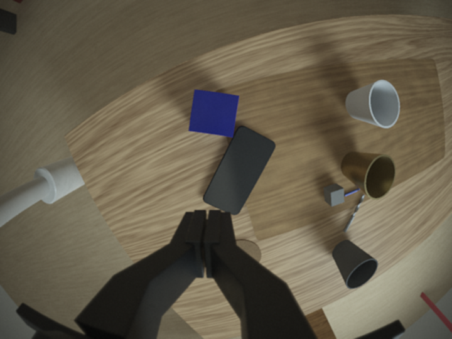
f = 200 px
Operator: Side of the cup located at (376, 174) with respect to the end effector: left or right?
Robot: Right.
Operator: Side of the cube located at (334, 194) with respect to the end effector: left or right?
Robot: Right.
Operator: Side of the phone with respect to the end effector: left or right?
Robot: Right.
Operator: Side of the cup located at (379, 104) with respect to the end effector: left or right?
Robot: Right.
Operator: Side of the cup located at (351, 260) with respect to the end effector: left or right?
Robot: Right.
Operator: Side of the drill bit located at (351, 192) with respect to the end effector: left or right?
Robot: Right.
